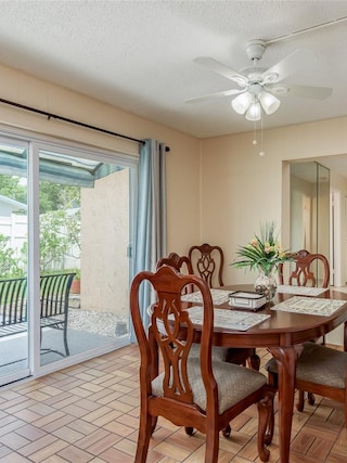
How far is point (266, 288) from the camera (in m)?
2.41
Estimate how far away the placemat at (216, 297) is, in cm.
252.0
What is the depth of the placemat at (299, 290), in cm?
280.7
